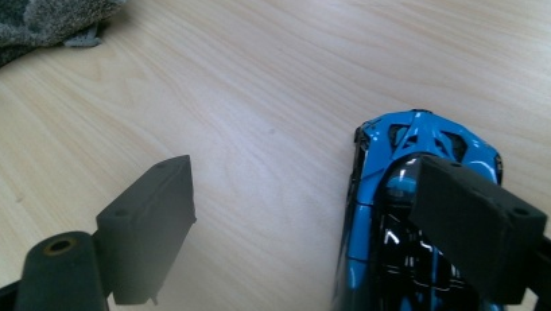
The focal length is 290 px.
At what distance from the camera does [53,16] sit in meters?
0.213

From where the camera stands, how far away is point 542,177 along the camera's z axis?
153 mm

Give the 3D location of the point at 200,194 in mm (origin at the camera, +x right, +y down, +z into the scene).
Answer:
(-44, 23, 171)

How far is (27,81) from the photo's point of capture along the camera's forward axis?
0.743 ft

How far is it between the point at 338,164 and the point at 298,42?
0.326ft

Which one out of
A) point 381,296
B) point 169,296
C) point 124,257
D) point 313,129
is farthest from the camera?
point 313,129

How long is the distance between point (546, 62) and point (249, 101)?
18.9 cm

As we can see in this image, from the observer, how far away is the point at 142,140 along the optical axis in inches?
7.53

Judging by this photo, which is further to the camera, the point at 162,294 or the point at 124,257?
the point at 162,294

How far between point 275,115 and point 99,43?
162mm

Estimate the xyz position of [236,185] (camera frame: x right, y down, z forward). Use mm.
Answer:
(-23, 17, 171)

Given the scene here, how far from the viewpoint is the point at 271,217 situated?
0.160m

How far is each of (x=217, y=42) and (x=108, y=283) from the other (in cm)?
19.2

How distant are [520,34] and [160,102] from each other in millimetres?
247

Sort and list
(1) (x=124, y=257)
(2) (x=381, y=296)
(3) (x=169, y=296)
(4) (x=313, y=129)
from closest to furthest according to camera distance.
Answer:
(1) (x=124, y=257), (2) (x=381, y=296), (3) (x=169, y=296), (4) (x=313, y=129)

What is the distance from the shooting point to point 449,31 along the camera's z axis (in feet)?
0.655

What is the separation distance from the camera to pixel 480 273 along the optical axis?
0.069 metres

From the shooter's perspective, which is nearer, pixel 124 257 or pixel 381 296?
pixel 124 257

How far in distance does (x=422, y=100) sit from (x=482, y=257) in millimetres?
133

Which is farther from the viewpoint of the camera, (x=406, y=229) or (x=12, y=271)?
(x=12, y=271)

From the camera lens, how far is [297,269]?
148mm

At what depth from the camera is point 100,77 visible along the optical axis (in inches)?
8.64

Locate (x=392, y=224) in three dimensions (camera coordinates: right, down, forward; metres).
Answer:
(0.051, 0.030, 0.126)
